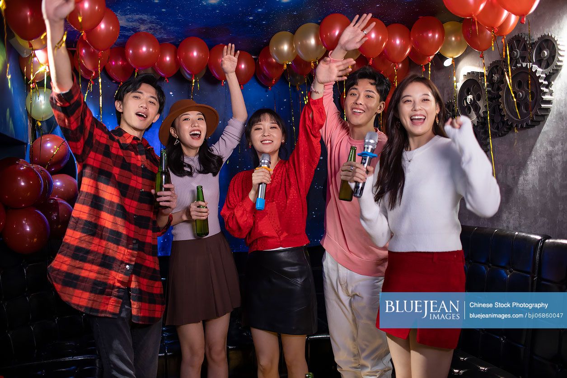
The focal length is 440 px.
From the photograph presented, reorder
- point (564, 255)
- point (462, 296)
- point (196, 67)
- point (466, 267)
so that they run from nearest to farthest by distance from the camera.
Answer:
1. point (462, 296)
2. point (564, 255)
3. point (466, 267)
4. point (196, 67)

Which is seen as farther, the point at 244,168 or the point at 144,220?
the point at 244,168

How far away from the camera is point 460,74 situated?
373 centimetres

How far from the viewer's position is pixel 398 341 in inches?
67.2

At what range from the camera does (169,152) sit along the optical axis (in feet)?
8.08

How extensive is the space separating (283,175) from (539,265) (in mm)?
1482

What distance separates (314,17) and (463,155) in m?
2.45

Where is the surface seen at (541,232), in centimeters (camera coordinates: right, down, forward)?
(170, 28, 289)

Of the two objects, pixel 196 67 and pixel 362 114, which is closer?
pixel 362 114

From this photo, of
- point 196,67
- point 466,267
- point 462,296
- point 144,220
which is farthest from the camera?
point 196,67

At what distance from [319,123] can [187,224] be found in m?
0.87

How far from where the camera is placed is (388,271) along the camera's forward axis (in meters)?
1.75

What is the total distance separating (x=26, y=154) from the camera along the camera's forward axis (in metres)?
3.84

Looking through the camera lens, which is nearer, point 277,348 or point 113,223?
point 113,223

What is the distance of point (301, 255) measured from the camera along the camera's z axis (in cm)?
232

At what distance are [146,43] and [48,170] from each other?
48.7 inches

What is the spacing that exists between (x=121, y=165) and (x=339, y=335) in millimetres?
1300

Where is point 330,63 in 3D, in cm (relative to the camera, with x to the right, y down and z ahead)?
(22, -60, 209)

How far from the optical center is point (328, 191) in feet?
7.87

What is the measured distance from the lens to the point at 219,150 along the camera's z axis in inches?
104

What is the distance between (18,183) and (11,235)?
324mm

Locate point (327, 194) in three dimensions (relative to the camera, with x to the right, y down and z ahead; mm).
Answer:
(241, 29, 2396)

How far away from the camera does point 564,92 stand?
2703mm
